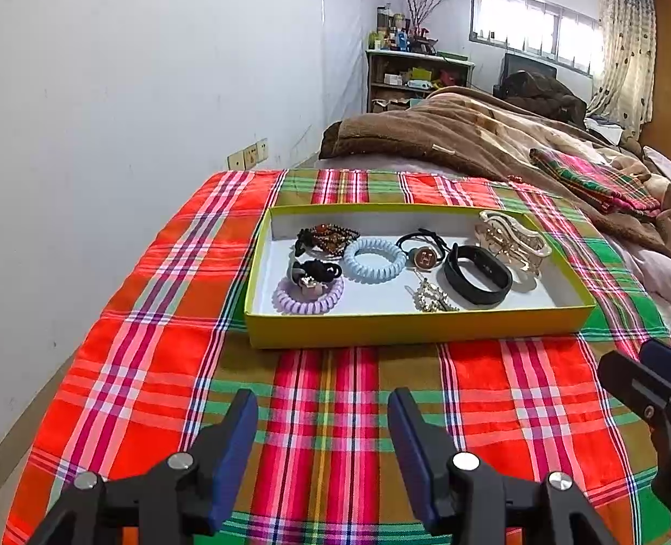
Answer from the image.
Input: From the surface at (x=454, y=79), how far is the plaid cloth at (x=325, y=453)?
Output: They're about 240.1 centimetres apart.
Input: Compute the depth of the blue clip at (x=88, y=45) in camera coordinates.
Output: I don't see any blue clip in this image.
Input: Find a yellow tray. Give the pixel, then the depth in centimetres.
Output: (x=413, y=324), 21.1 centimetres
